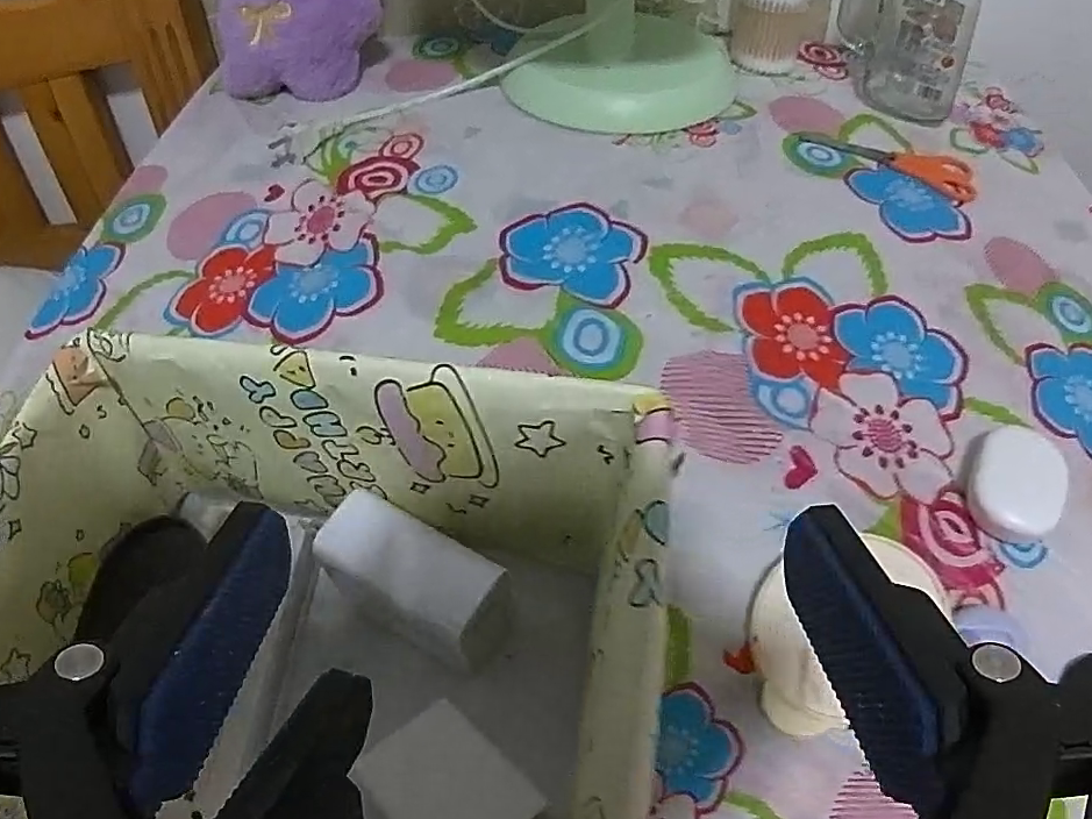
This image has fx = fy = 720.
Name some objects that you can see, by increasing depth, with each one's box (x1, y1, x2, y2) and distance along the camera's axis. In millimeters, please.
- white small box: [314, 490, 512, 674]; 191 mm
- cream round object: [749, 534, 951, 738]; 203 mm
- cream round object: [968, 426, 1069, 542]; 245 mm
- orange scissors: [847, 145, 977, 206]; 421 mm

